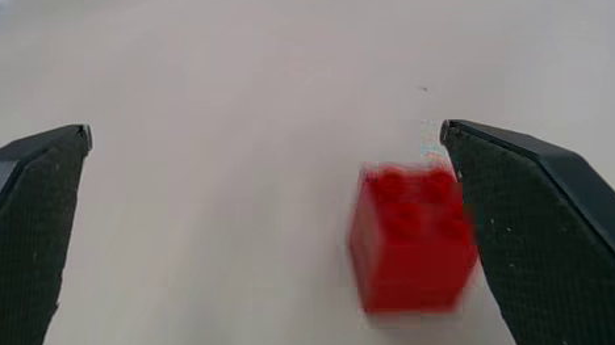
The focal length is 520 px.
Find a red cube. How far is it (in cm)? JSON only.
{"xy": [411, 236], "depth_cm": 14.9}
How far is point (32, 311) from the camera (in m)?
0.073
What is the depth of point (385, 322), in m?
0.168
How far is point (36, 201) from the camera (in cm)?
7.6
